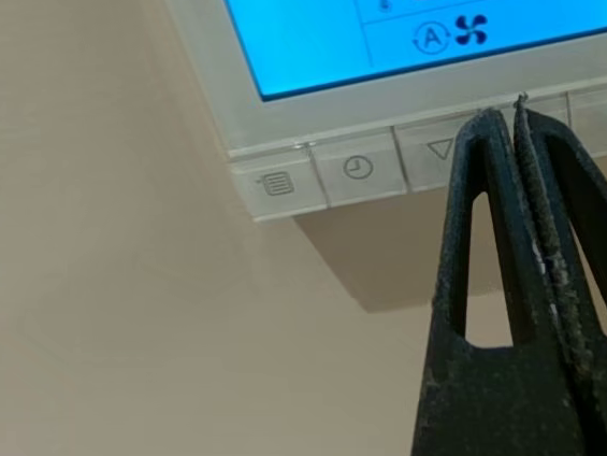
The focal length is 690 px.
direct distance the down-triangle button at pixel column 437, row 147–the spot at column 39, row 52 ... 80 mm
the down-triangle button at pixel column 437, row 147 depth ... 125 mm
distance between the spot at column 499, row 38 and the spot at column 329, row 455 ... 139 mm
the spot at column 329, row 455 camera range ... 208 mm
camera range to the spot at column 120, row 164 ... 156 mm
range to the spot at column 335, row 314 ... 176 mm
